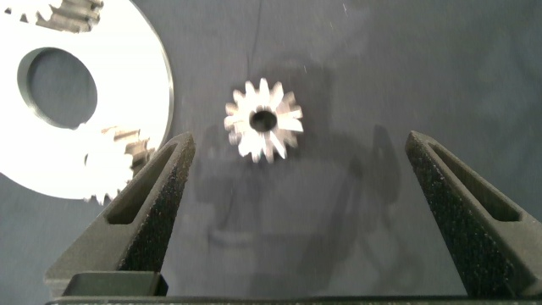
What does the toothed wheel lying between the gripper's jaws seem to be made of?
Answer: Pale plastic
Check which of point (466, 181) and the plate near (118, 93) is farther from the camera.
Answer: the plate near (118, 93)
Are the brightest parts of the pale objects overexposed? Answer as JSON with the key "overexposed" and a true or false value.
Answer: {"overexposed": true}
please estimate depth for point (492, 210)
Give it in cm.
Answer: around 8.6 centimeters
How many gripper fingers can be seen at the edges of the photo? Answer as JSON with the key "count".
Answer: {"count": 2}
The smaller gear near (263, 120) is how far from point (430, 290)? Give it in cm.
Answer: around 16.9 centimeters
